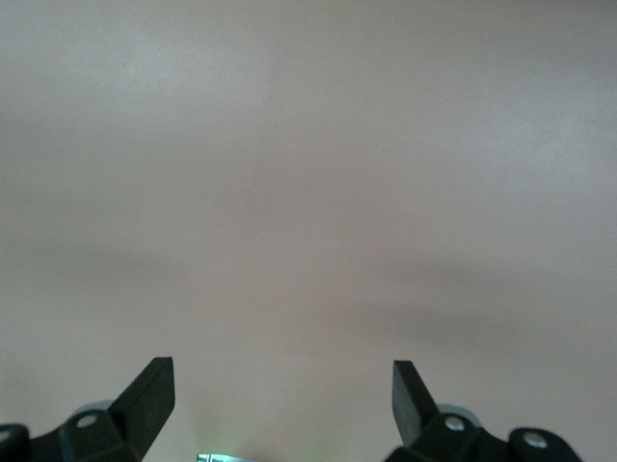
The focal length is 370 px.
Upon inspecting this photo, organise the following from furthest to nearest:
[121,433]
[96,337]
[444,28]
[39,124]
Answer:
1. [96,337]
2. [39,124]
3. [444,28]
4. [121,433]

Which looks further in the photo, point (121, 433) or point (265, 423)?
point (265, 423)

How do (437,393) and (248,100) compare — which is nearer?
(248,100)

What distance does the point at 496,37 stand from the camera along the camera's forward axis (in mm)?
492

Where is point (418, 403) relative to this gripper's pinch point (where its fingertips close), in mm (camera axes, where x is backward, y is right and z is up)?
(49, 44, 6)

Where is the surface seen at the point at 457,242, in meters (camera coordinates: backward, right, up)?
(-0.551, 0.217, -0.014)

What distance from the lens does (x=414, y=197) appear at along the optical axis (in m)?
0.539

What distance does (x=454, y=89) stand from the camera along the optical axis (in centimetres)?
50.7

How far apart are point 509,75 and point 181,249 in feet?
1.726

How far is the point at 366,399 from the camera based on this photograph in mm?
609

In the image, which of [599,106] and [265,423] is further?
[265,423]

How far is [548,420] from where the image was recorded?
0.605 metres

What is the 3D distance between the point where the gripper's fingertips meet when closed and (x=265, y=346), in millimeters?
451

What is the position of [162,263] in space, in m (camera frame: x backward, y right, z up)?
(-0.568, -0.227, -0.047)

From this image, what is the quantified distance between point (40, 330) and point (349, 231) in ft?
1.709

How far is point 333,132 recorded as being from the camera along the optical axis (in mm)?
522

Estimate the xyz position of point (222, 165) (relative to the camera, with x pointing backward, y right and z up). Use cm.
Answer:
(-53.5, -12.7, 9.7)

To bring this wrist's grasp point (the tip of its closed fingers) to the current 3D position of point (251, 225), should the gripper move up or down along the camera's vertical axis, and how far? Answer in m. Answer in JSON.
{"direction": "up", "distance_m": 0.070}

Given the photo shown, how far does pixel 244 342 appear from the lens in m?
0.593

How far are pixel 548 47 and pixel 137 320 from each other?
2.339 feet

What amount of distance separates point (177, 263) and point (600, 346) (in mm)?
667

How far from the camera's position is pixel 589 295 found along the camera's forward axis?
0.561 meters

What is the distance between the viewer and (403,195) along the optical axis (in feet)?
1.767

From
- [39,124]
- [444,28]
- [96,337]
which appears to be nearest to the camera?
[444,28]

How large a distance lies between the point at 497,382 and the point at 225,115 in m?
0.590

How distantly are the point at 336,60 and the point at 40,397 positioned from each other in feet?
2.363

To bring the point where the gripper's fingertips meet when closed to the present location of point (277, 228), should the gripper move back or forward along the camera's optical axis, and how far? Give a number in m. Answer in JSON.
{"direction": "forward", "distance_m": 0.389}
